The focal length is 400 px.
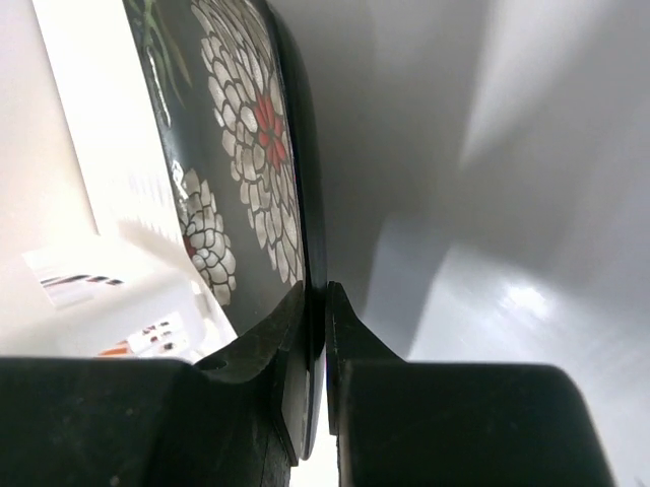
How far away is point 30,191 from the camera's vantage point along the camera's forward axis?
1.730ft

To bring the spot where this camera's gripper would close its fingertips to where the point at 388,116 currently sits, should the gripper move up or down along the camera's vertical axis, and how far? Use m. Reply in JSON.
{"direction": "up", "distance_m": 0.063}

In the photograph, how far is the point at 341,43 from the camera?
14.2cm

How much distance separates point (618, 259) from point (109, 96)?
397 mm

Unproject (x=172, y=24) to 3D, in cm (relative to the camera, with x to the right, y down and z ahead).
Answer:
(-7.8, -10.4, 19.0)

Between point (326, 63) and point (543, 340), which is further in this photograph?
point (326, 63)

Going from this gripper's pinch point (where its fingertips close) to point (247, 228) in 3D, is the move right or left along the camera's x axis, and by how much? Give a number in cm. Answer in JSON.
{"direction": "left", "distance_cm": 4.1}

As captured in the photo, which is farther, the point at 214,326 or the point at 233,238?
the point at 214,326

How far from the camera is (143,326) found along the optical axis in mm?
317

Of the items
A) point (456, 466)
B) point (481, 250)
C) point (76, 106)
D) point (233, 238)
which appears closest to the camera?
point (456, 466)

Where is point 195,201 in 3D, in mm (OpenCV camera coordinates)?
(-83, -24, 238)

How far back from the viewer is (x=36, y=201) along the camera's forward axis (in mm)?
539

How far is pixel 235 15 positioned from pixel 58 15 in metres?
0.328

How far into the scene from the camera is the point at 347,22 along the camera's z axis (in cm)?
13.7

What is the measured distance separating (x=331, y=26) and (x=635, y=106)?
0.325ft

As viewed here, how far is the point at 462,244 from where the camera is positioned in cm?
13.8

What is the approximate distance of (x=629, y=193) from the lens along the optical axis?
0.096 metres

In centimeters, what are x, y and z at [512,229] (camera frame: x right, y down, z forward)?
(5.5, -0.3, 12.2)

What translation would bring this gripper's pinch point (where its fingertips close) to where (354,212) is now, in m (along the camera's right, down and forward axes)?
(0.015, -0.031, 0.022)

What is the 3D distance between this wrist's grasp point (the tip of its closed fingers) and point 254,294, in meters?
0.093

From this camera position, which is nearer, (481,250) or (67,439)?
(67,439)

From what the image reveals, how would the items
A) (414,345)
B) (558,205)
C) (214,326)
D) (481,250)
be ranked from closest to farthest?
1. (558,205)
2. (481,250)
3. (414,345)
4. (214,326)

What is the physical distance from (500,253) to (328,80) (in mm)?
90

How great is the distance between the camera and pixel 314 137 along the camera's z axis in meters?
0.171

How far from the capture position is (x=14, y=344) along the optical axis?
259 mm

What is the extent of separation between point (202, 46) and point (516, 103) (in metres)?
0.145
